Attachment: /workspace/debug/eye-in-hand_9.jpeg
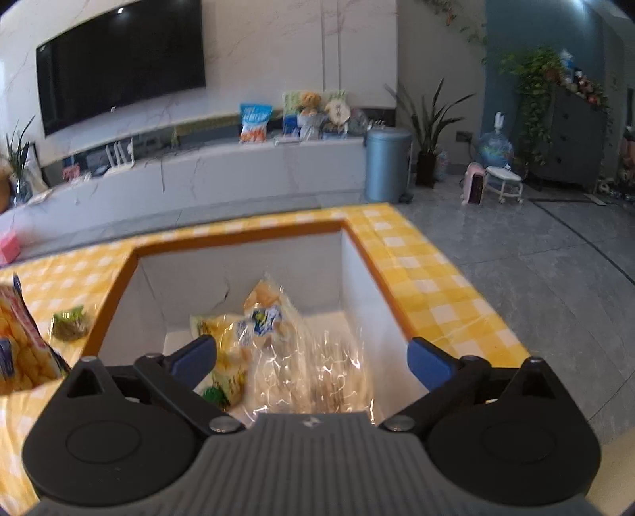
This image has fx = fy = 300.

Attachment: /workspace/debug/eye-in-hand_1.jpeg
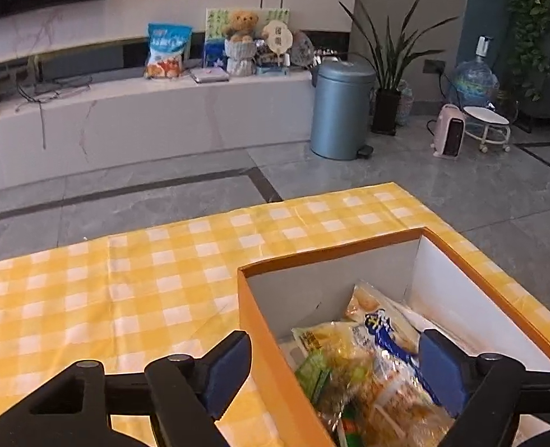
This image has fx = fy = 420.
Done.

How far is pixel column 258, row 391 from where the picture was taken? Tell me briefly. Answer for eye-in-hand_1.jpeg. Pixel column 258, row 391 sits about 0.38m away.
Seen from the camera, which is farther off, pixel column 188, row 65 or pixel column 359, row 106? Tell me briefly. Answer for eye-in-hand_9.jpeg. It would be pixel column 359, row 106.
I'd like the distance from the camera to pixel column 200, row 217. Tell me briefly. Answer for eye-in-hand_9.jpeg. 1.48m, roughly.
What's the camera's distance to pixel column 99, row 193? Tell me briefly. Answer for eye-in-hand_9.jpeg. About 1.37m.
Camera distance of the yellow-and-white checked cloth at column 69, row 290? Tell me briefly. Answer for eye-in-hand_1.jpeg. About 0.48m.
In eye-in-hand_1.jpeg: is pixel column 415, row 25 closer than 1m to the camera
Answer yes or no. No.
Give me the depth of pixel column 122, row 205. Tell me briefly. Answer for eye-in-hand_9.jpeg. Depth: 1.45m.
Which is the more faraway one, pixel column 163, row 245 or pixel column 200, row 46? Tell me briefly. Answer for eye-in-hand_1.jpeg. Pixel column 200, row 46, I'd say.
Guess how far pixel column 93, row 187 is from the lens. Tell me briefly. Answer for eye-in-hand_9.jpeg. 1.35m.
